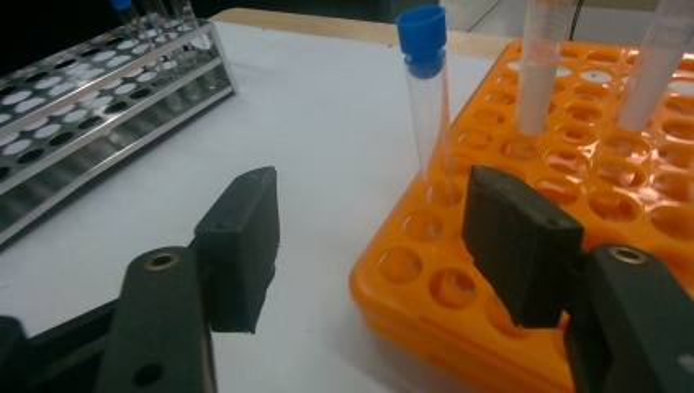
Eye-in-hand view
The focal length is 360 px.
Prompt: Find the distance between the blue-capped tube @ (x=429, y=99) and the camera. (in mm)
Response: Roughly 133 millimetres.

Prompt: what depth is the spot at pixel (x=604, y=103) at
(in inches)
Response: Roughly 7.8 inches.

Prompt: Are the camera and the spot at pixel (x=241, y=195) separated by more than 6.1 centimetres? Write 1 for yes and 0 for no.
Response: 1

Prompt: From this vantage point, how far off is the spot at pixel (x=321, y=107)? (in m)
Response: Roughly 0.331 metres.

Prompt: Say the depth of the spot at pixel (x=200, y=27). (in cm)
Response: Roughly 31.8 centimetres.

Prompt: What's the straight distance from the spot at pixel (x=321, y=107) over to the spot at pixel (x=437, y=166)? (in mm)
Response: Roughly 198 millimetres.

